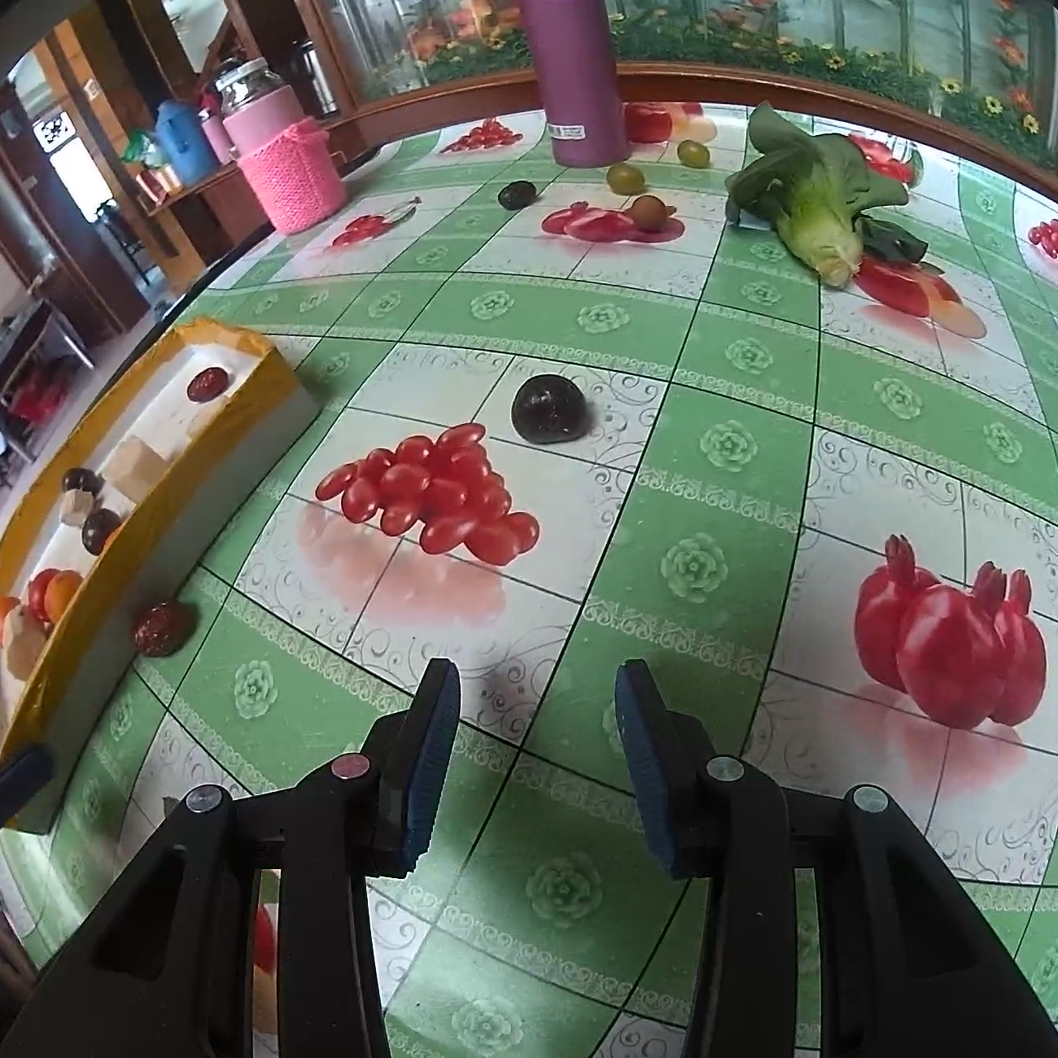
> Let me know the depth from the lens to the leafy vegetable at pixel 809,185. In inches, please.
Roughly 7.1in.
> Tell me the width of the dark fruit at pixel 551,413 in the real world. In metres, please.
Probably around 0.026m.
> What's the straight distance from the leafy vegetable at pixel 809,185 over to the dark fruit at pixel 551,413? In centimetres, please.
Estimated: 19.7cm.
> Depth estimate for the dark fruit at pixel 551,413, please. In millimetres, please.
165mm, roughly.
